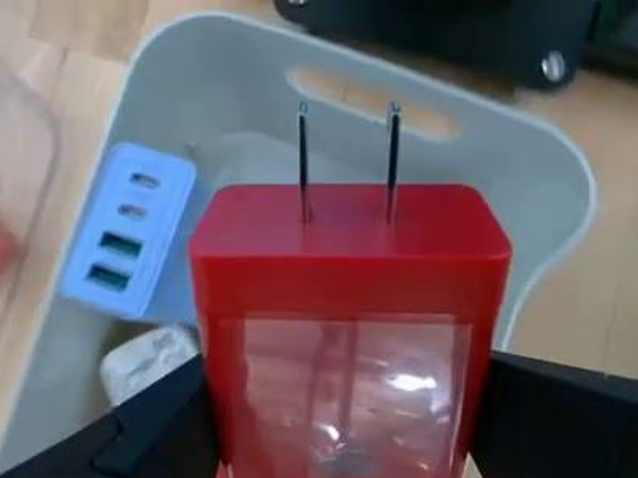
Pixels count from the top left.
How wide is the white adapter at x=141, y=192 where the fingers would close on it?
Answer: Approx. 2.4 centimetres.
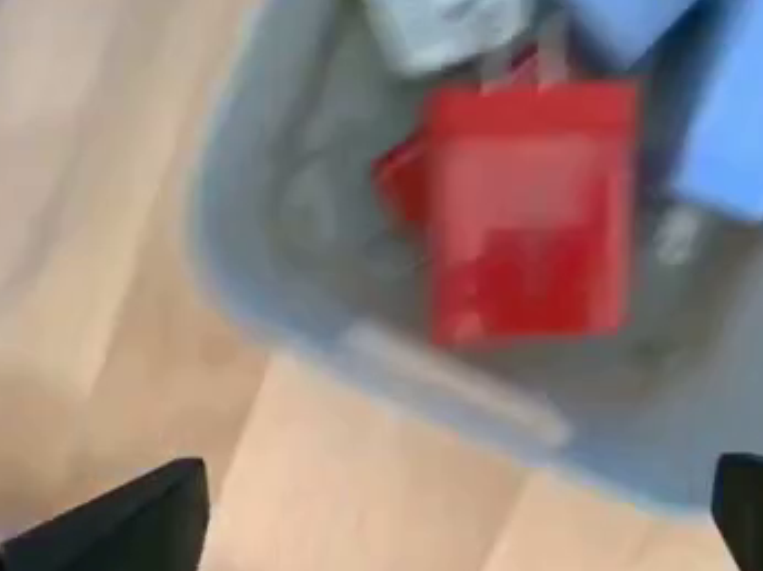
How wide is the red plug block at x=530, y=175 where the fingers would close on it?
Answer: Approx. 4.7 centimetres.
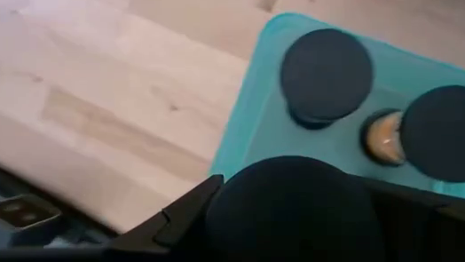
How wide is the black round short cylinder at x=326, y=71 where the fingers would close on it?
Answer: Approx. 4.6 centimetres.
